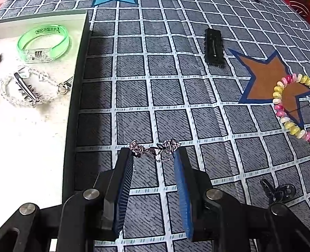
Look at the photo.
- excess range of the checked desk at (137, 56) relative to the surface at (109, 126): 54 mm
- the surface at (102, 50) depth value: 262 mm
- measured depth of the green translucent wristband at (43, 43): 255 mm
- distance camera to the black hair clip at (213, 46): 287 mm
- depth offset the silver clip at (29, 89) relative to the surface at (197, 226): 129 mm
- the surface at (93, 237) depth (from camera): 71 mm
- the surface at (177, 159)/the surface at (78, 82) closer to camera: the surface at (177, 159)
